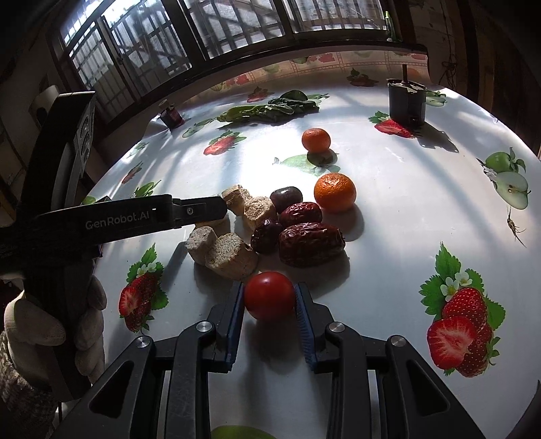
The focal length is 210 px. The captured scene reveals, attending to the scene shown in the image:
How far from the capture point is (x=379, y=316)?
3.94 inches

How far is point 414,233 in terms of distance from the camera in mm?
122

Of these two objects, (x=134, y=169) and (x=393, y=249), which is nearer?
(x=393, y=249)

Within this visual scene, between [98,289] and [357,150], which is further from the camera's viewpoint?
[357,150]

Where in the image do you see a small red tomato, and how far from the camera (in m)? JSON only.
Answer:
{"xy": [269, 300], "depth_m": 0.101}

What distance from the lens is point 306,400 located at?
83 millimetres

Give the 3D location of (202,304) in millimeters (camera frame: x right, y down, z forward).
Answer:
(-47, 52, 140)

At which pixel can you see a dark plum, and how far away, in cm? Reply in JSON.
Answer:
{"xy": [286, 198], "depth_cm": 15.5}

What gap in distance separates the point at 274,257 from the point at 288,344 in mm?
62

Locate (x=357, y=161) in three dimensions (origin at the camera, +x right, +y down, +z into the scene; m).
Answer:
(0.091, -0.073, 0.187)

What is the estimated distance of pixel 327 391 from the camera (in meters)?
0.083

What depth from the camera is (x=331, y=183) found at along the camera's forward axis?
0.465ft

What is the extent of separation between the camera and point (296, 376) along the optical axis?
94 mm

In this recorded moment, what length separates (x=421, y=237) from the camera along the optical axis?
0.387 feet

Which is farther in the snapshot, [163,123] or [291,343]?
[163,123]

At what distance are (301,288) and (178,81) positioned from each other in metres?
1.576

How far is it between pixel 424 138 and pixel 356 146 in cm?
10.0

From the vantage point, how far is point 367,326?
0.325 feet

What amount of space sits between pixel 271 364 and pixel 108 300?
191mm
